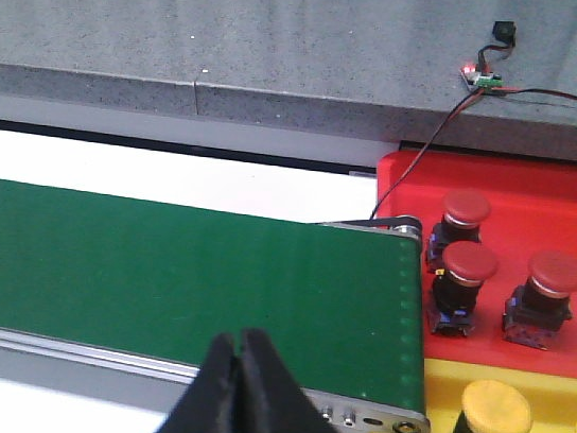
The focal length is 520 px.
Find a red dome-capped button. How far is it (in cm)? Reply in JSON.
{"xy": [469, 260], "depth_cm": 38.4}
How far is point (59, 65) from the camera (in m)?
0.578
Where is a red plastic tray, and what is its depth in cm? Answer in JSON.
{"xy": [530, 194], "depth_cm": 54.1}
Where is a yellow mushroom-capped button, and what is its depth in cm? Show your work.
Position in the image: (497, 412)
Edge pixels: (464, 411), (530, 411)
Span in pixels = 530 - 464 = 66 px
Real span ≈ 3.7 cm
Distance = focal length * real span / span in pixels = 520 * 3.7 / 66 = 29.2 cm
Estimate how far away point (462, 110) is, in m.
0.500
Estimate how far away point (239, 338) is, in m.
0.319
